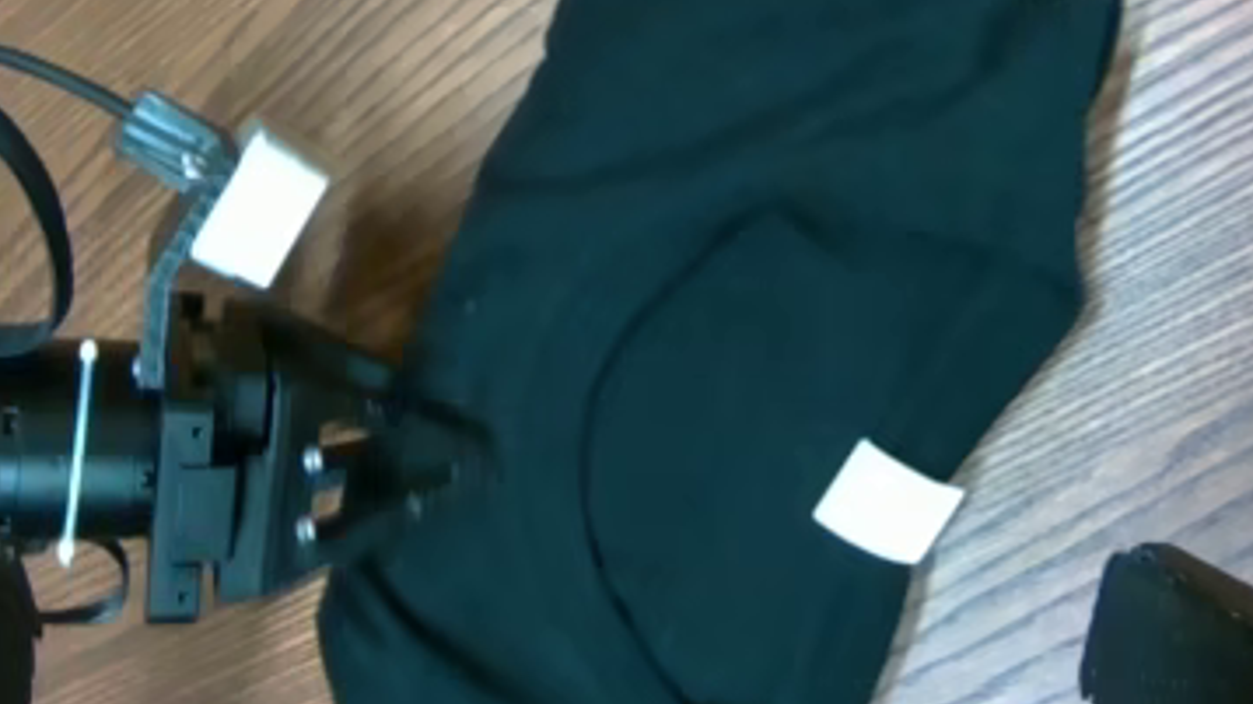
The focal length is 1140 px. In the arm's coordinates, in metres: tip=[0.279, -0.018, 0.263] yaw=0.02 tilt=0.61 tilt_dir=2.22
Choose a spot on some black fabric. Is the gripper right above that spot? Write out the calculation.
Black fabric: at (761, 281)
Where the gripper would land: (898, 350)
Gap right in the image ≈ -0.040 m
Gap up in the image ≈ 0.020 m
Image right, in the arm's axes = (cos(yaw), sin(yaw)) = (cos(0.02), sin(0.02)) = (1.000, 0.020)
Image up, in the arm's axes = (-sin(yaw), cos(yaw)) = (-0.020, 1.000)
Move = gap right * image right + gap up * image up = -0.040 * (1.000, 0.020) + 0.020 * (-0.020, 1.000) = (-0.040, 0.019) m
Target = tip + move = (0.279, -0.018) + (-0.040, 0.019) = (0.239, 0.001) m
Distance to move = sqrt((-0.040)^2 + 0.019^2) = 0.044 m
Lined up (within 0.02 m)? 0.044 >= 0.02, so no
